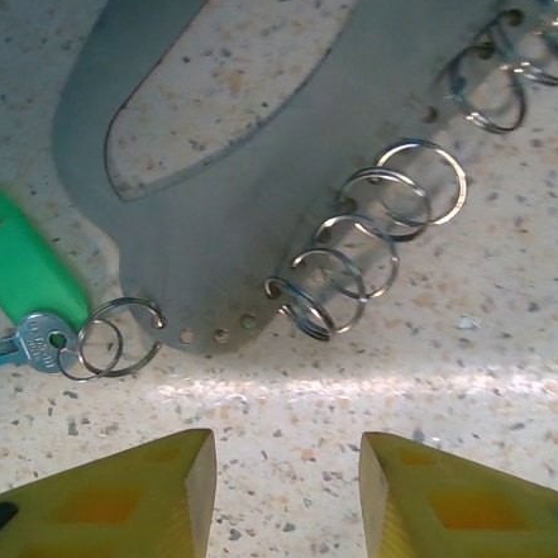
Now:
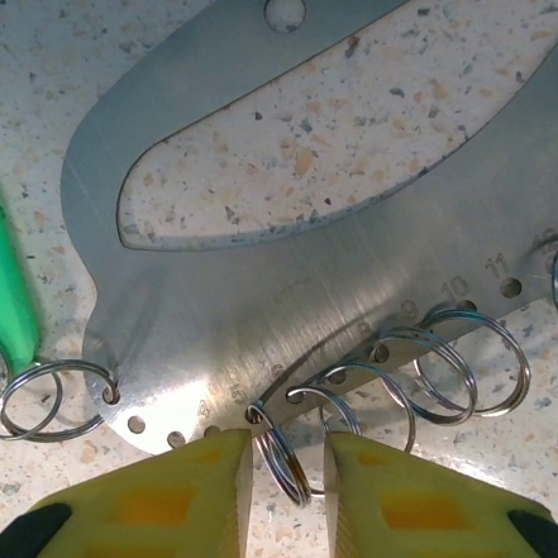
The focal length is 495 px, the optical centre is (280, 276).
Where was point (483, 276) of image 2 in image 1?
[406, 115]
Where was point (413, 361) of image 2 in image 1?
[378, 203]
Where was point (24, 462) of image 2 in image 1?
[113, 404]
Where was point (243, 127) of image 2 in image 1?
[178, 72]
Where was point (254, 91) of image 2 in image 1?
[176, 41]
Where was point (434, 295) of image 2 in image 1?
[374, 145]
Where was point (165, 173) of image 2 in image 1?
[133, 133]
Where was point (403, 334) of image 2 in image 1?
[361, 180]
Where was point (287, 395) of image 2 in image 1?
[292, 266]
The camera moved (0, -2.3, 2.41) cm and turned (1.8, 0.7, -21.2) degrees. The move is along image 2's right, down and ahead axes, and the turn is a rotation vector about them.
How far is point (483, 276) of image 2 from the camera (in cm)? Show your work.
Match in image 1: (406, 115)
Lens distortion: small
Corrected for the turn = (406, 115) rotated by (-1.8, -0.7, 21.2) degrees = (445, 187)
Shift in y = 187 − 276 = -89 px
Pixels from centre = 187 − 276 = -89 px
Depth = (focal length × move down − pixels from centre × move ahead) / shift = (495 × (-2.3) − (-89) × 2.41) / (-89) = (-1138.5 − (-214.49)) / (-89) = -924.01 / (-89) = 10.4 cm
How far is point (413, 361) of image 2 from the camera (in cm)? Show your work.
Match in image 1: (378, 203)
Lens distortion: small
Corrected for the turn = (378, 203) rotated by (-1.8, -0.7, 21.2) degrees = (388, 258)
Shift in y = 258 − 361 = -103 px
Pixels from centre = 258 − 276 = -18 px
Depth = (focal length × move down − pixels from centre × move ahead) / shift = (495 × (-2.3) − (-18) × 2.41) / (-103) = (-1138.5 − (-43.38)) / (-103) = -1095.12 / (-103) = 10.6 cm
